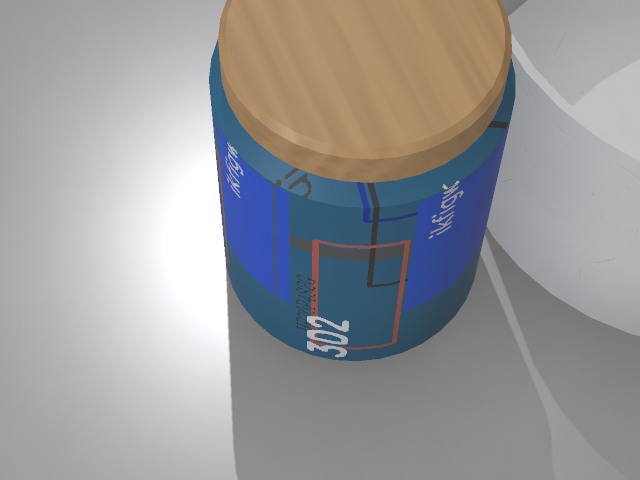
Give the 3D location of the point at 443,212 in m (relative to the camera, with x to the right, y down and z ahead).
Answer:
(0.033, -0.007, 0.383)

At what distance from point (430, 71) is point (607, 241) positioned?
3.66 inches

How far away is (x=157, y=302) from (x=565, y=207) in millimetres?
137

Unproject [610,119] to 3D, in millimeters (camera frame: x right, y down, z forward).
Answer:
(103, -43, 502)

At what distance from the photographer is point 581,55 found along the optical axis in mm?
516

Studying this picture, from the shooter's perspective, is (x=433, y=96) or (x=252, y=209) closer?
(x=433, y=96)

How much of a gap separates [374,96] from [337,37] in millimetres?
21

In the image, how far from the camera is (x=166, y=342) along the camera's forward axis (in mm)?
460

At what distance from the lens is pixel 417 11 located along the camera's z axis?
14.83 inches

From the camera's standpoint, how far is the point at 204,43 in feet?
1.710

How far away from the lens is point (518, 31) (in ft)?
1.708

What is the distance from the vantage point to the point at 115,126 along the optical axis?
1.648 feet

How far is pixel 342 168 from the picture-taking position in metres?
0.360

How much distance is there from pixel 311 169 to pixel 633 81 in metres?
0.190

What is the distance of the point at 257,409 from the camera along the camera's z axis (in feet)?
1.473

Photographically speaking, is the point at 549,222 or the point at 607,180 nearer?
the point at 607,180

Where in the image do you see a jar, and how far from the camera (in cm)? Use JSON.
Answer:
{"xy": [358, 163], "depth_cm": 35.7}

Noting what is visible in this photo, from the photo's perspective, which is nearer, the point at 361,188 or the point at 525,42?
the point at 361,188
